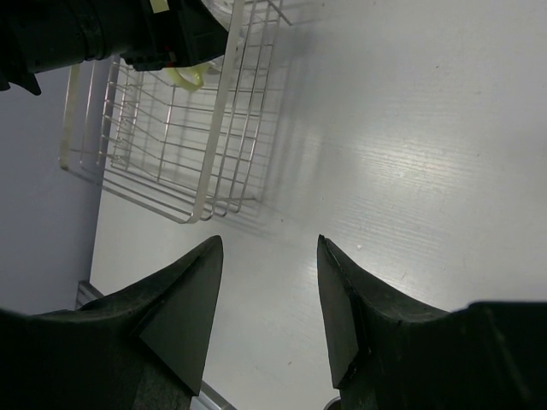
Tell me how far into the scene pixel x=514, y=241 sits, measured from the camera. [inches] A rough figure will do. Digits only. 11
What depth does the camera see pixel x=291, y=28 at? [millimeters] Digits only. 433
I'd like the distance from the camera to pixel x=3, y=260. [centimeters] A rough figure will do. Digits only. 65
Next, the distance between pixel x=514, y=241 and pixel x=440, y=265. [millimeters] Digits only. 64
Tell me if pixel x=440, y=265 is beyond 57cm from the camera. No
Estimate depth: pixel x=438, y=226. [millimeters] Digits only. 320
